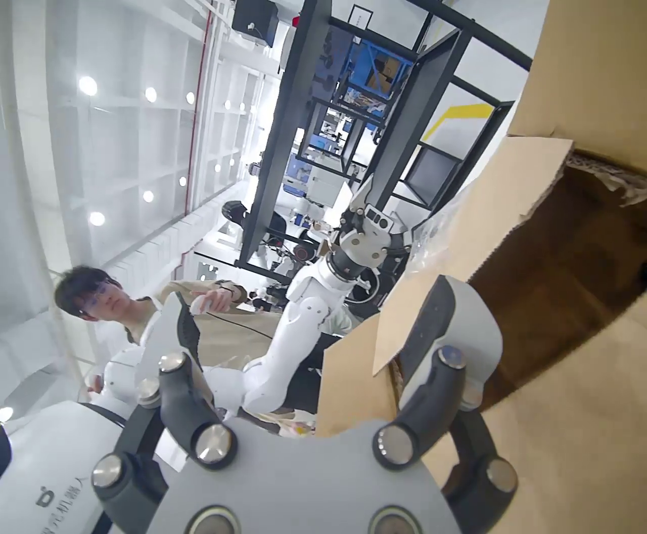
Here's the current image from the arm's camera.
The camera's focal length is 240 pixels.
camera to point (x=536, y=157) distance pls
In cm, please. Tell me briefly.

It's 15.0 cm away.

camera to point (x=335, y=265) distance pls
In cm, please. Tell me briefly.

It's 40.0 cm away.

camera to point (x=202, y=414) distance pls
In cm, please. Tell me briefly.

It's 6.4 cm away.

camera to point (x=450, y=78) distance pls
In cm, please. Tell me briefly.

It's 53.8 cm away.

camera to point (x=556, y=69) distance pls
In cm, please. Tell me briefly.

It's 14.0 cm away.

